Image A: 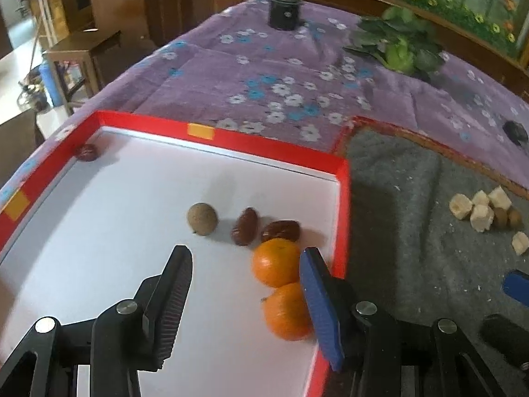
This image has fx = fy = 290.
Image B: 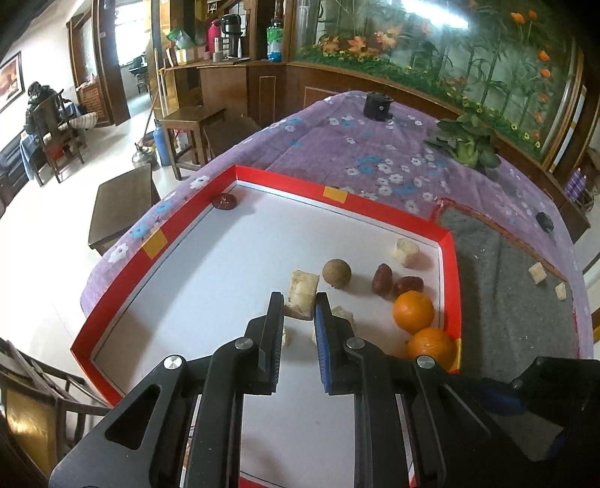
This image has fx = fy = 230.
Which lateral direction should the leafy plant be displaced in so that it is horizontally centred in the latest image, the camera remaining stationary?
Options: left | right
left
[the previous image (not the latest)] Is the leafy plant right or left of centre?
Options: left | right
right
